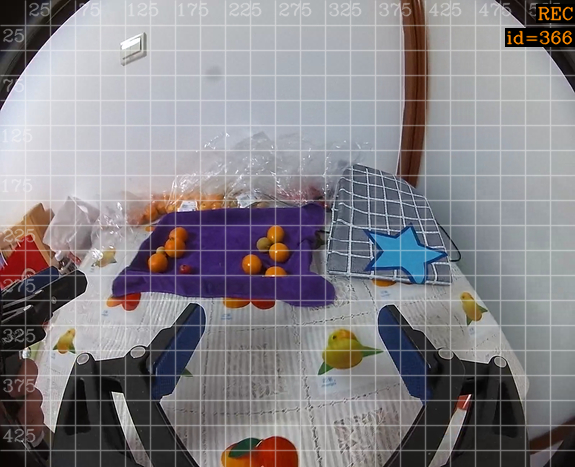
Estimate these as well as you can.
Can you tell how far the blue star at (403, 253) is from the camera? 14.5 in
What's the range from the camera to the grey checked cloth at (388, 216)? 17.5 in
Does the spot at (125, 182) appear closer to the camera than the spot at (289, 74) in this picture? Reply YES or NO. NO
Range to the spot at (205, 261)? 15.5 in
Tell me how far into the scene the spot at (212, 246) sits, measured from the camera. 16.7 in
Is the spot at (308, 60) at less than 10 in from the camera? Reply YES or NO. NO
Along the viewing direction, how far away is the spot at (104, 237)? 16.6 in
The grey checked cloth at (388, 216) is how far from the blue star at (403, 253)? 4.3 in
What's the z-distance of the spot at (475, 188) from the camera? 14.4 in
